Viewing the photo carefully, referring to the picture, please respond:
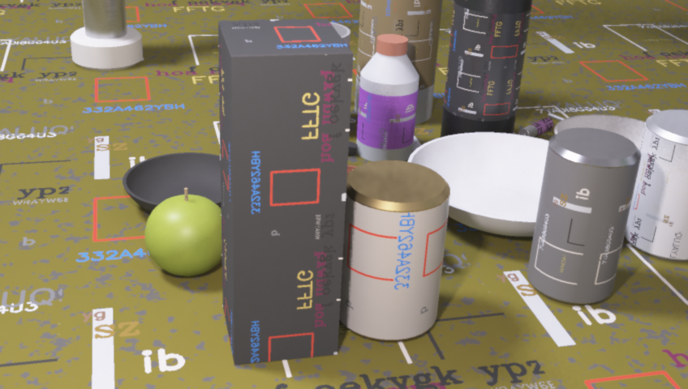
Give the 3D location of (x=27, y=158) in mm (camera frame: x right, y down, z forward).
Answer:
(-306, -35, 868)

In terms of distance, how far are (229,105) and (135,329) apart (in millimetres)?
195

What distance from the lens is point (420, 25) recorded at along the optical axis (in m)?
0.940

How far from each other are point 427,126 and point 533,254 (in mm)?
327

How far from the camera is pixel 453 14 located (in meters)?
0.888

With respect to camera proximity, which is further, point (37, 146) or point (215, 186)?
point (37, 146)

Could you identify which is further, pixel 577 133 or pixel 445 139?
pixel 445 139

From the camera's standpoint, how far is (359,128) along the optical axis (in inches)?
35.52

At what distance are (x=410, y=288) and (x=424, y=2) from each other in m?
0.418

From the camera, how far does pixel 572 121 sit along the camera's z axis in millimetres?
951

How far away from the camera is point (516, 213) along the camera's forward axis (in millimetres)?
804

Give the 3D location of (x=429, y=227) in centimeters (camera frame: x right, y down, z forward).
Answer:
(5.6, 2.2, 59.1)

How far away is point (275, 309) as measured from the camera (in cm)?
58.4

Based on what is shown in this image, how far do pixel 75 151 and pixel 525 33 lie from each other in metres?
0.458

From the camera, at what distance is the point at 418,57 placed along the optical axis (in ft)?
3.136

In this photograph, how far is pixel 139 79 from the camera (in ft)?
3.539

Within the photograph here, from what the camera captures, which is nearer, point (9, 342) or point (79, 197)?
point (9, 342)
